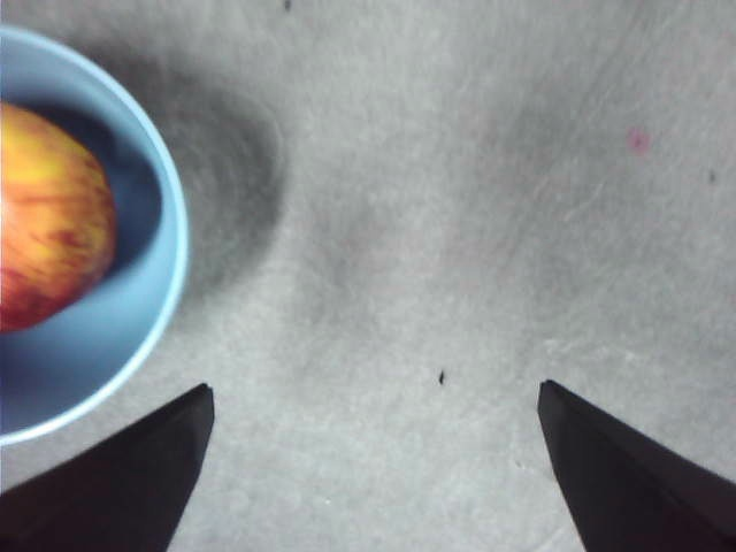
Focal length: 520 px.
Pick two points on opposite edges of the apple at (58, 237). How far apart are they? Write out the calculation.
Real span ≈ 5.6 cm
Opposite edges: (58, 125), (58, 311)
Span in pixels = 311 − 125 = 186 px
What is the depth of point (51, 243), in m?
0.143
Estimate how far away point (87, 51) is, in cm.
20.1
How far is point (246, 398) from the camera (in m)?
0.208
